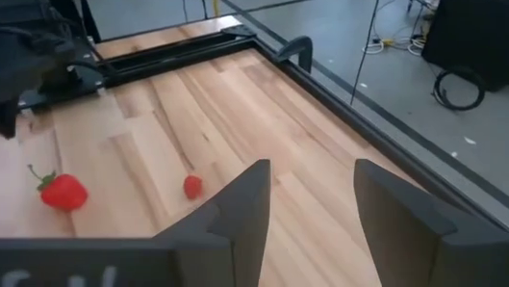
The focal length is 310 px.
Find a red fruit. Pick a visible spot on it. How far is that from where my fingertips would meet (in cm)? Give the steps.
Where the fingertips would meet: pixel (317, 168), depth ≈ 10.9 cm
Red fruit: pixel (63, 194), depth ≈ 35.1 cm
Ahead = object depth - fingertip depth = 35.1 - 10.9 = 24.2 cm
Right of the fingertips ≈ -26.5 cm
Down from the fingertips ≈ 7.1 cm
Straight-line distance = √(ahead² + right² + down²) = √(24.2² + (-26.5)² + 7.1²) = 36.6 cm
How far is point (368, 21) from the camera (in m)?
2.945
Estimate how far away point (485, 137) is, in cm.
174.0
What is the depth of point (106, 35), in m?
2.484
